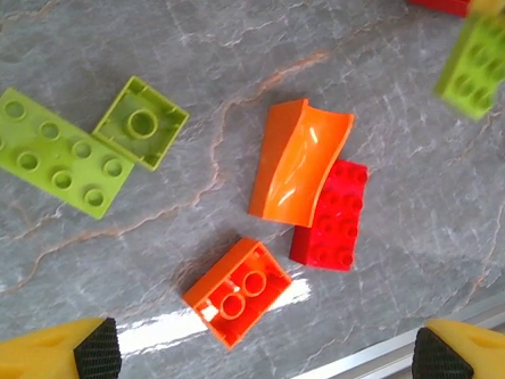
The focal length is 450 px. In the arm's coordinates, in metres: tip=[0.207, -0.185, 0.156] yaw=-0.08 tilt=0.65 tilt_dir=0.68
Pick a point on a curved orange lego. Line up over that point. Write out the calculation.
Curved orange lego: at (305, 138)
Where the gripper would land: (126, 241)
Offset right in the image ≈ 0.087 m
Offset up in the image ≈ 0.050 m
Image right, in the arm's axes = (cos(yaw), sin(yaw)) = (cos(-0.08), sin(-0.08)) = (0.997, -0.080)
Image up, in the arm's axes = (-sin(yaw), cos(yaw)) = (0.080, 0.997)
Move = offset right · image right + offset up · image up = 0.087 · (0.997, -0.080) + 0.050 · (0.080, 0.997) = (0.091, 0.043) m
Target = tip + move = (0.207, -0.185) + (0.091, 0.043) = (0.298, -0.142) m
Length of the move = √(0.091² + 0.043²) = 0.101 m
Lined up before moving (within 0.02 m)? 0.101 ≥ 0.02, so no
